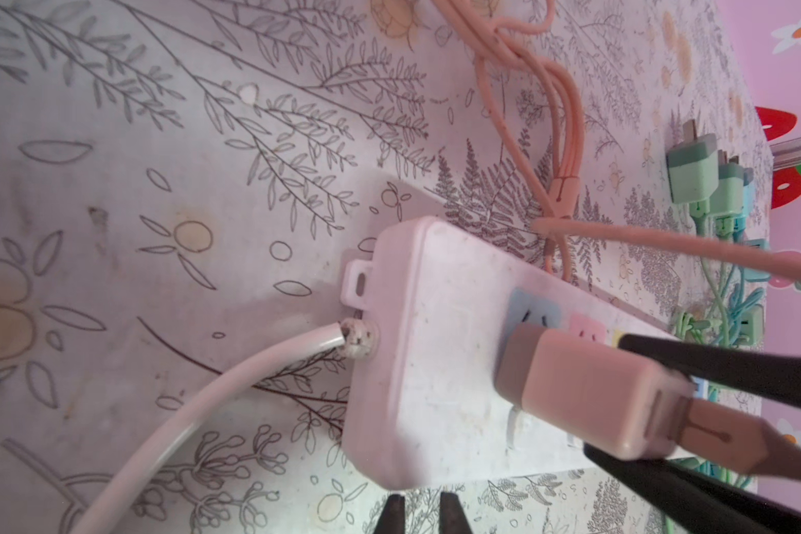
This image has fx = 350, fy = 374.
Query: The white power strip stays where it is. Does the plug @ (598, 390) need to be moved left or right to reach it? Answer in JSON.
Result: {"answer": "left"}
Query: Can you tell me if the plug is narrow enough for a gripper that opens to 0.013 m? Answer in JSON.
Result: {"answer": false}
Query: Toward the white power strip, does the plug need to move up or down in the image? Answer in JSON.
Result: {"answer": "up"}
